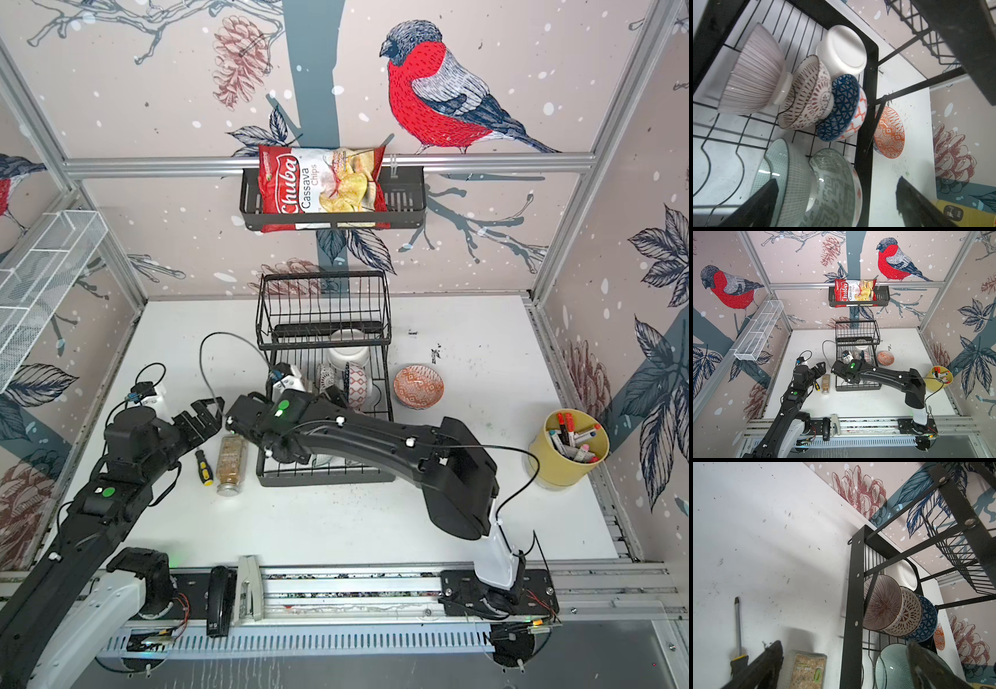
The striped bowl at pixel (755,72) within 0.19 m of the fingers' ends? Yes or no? yes
